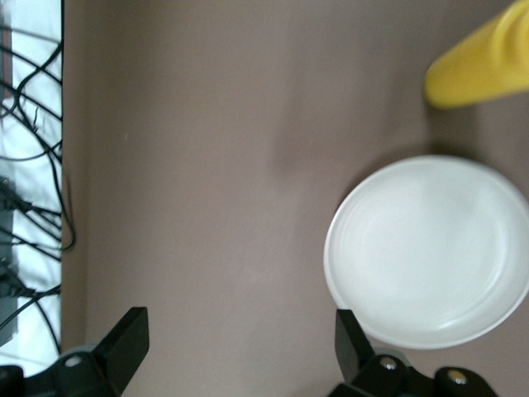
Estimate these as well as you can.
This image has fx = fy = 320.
To bring the tool in line with the beige plate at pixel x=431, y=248, nudge it right.
The distance from the camera to the beige plate is 33 cm.
